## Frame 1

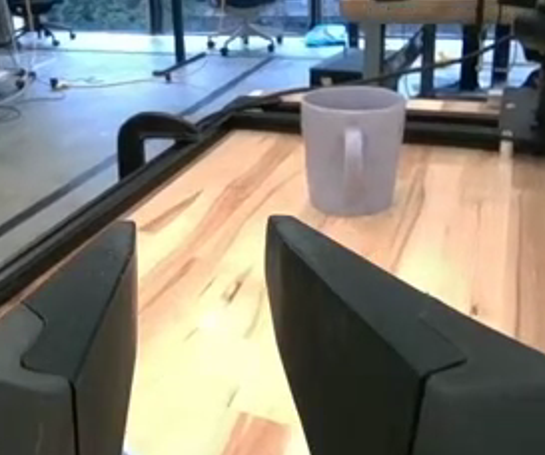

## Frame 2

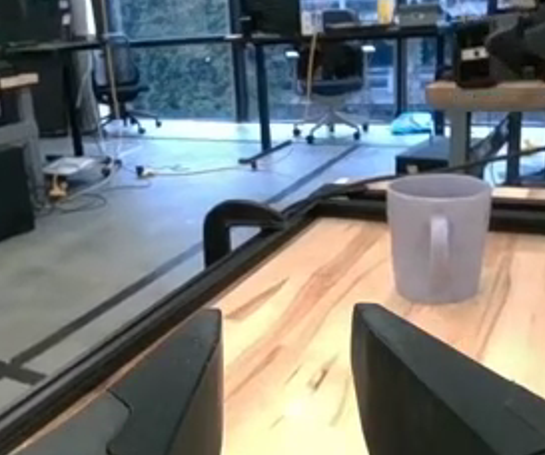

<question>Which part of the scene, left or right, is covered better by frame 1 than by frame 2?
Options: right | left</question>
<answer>right</answer>
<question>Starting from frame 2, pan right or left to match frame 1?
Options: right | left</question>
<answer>right</answer>
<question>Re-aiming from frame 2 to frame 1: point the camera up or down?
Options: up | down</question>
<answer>down</answer>
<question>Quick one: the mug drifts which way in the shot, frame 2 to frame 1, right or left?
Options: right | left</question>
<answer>left</answer>
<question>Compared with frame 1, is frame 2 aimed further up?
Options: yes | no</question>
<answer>yes</answer>
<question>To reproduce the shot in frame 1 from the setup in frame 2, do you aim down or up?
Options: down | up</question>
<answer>down</answer>
